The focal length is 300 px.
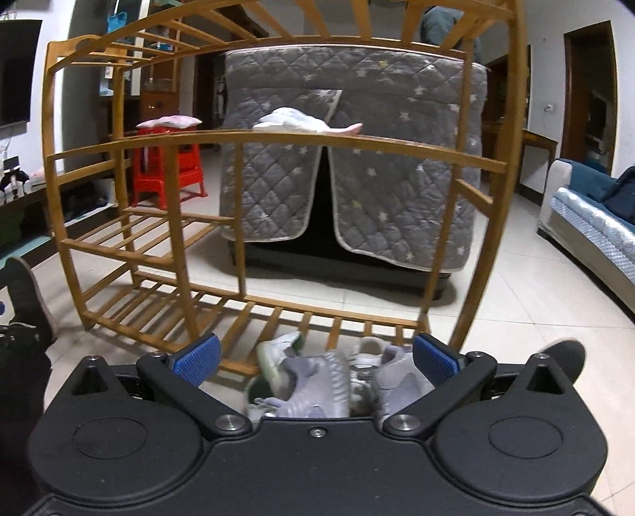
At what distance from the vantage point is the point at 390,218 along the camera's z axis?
2.347 ft

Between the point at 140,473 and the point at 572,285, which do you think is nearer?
the point at 140,473

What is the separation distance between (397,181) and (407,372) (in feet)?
1.558

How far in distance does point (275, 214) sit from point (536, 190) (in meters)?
3.093

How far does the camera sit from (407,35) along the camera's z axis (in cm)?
34.0

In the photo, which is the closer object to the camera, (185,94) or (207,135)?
(207,135)

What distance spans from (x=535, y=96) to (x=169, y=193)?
12.009 ft

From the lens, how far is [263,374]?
1.380 feet

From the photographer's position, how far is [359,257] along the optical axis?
0.812 m

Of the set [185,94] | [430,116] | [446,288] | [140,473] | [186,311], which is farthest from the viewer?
[185,94]

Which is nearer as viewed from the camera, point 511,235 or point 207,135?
point 207,135

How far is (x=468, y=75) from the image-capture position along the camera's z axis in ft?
1.269

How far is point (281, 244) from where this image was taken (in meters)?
0.846

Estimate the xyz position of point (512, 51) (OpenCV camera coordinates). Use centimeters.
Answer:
(21.4, -23.6, 21.2)

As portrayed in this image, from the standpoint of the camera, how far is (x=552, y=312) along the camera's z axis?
29.23 inches

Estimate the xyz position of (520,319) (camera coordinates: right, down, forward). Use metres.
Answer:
(0.588, 0.161, 0.713)

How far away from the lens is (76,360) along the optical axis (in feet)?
1.549

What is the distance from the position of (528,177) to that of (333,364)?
3509 millimetres

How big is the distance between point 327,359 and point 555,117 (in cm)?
325.4

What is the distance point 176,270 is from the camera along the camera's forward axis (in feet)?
1.352

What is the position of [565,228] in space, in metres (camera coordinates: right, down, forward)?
(1.304, -0.192, 1.162)

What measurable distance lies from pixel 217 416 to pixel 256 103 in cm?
76.5

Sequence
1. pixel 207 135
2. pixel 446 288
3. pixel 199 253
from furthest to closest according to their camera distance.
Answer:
pixel 199 253 > pixel 446 288 > pixel 207 135
